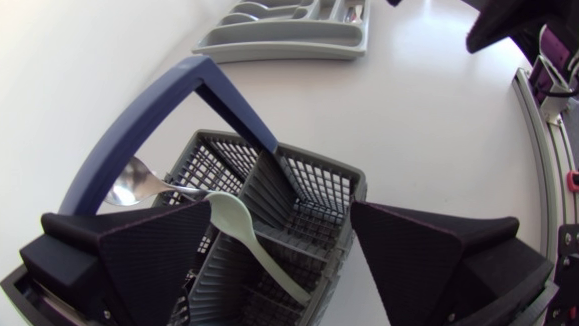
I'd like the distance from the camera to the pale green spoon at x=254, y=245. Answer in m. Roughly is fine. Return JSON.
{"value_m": 0.14}

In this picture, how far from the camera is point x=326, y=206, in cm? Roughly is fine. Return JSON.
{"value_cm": 23}

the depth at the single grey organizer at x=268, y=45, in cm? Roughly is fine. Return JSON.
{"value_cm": 35}

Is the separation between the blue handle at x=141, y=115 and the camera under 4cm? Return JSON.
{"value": false}

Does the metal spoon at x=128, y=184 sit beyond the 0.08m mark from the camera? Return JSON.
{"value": true}

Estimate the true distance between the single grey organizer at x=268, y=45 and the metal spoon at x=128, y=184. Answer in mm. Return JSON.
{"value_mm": 321}

